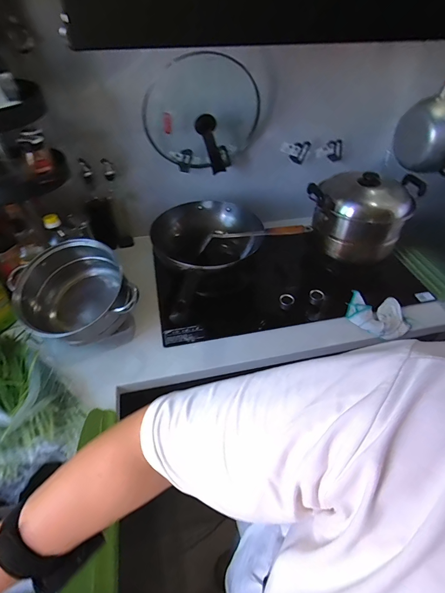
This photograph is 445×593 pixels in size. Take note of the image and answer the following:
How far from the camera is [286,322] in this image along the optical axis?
1032mm

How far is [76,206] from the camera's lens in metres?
0.990

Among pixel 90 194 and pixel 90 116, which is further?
pixel 90 194

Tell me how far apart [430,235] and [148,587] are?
172.0cm

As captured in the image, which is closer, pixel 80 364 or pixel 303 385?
pixel 303 385

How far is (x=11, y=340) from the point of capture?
820mm

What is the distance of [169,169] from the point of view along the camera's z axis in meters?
0.980

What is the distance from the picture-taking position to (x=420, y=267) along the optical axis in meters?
0.988

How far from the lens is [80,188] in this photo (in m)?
0.966

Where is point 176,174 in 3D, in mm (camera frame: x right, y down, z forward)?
(-140, -377, 992)

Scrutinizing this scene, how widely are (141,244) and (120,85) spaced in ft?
1.558

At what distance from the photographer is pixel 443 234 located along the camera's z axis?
104.1 cm

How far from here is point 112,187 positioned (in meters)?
0.990

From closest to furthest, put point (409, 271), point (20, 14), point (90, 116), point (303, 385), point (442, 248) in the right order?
point (303, 385) → point (20, 14) → point (90, 116) → point (409, 271) → point (442, 248)

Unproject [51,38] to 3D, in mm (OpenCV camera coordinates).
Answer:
(-391, -589, 735)

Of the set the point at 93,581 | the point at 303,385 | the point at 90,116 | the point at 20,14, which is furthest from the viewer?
the point at 90,116

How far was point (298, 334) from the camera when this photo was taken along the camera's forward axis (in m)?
0.848

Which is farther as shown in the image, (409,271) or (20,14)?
(409,271)

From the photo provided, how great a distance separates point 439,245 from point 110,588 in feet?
4.104

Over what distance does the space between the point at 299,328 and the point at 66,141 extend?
2.662ft

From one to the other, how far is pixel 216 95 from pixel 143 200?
372 millimetres

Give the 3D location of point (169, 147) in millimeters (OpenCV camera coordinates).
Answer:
(-159, -444, 963)

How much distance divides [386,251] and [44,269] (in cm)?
90.8
